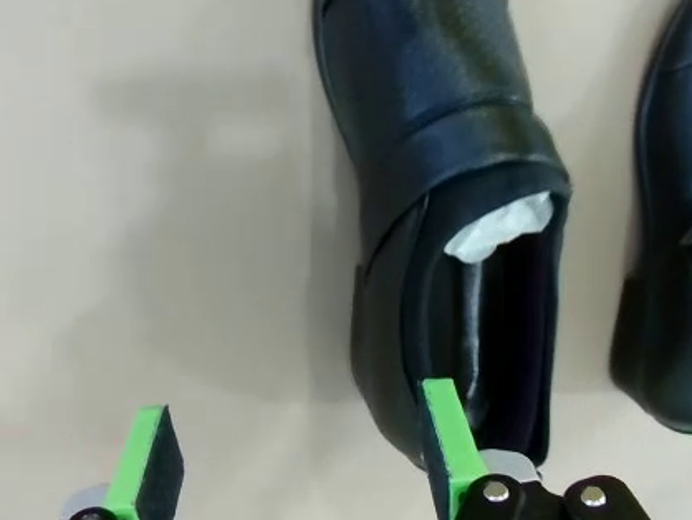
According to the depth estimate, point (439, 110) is 19.7 centimeters from the camera.
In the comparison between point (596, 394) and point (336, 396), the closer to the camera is point (336, 396).
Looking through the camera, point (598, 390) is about 34.0 centimeters away.
